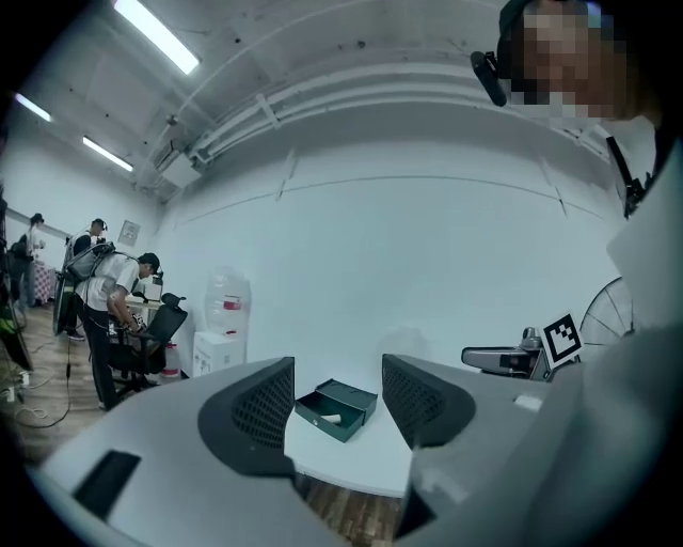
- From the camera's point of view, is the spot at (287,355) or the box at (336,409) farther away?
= spot at (287,355)
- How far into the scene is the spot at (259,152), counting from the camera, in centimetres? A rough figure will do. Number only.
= 186
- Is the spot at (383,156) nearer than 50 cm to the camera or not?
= no
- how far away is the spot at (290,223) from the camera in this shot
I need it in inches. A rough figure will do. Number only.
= 51
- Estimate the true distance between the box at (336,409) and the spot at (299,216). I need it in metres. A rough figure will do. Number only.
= 1.32
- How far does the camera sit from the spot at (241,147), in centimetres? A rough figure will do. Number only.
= 216
